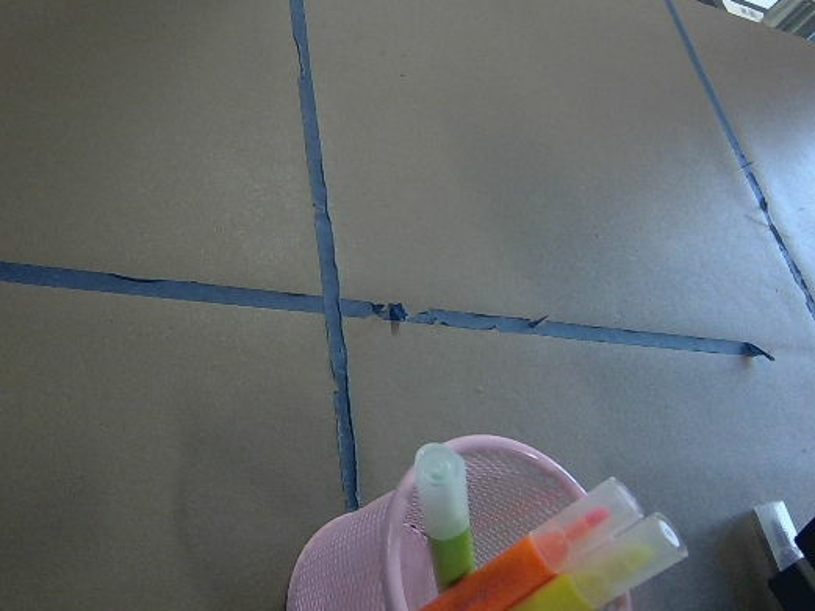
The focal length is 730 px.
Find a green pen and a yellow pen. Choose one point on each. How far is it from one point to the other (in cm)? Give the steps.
Green pen: at (441, 483), depth ≈ 21.8 cm
Yellow pen: at (649, 546), depth ≈ 23.1 cm
Offset in the image plane ≈ 7.3 cm
Depth offset = 23.1 - 21.8 = 1.3 cm
Total distance = sqrt(offset in the image plane^2 + depth offset^2) = sqrt(7.3^2 + 1.3^2) = 7.4 cm
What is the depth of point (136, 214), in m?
0.360
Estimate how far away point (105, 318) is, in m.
0.326
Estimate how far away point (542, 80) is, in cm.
55.8
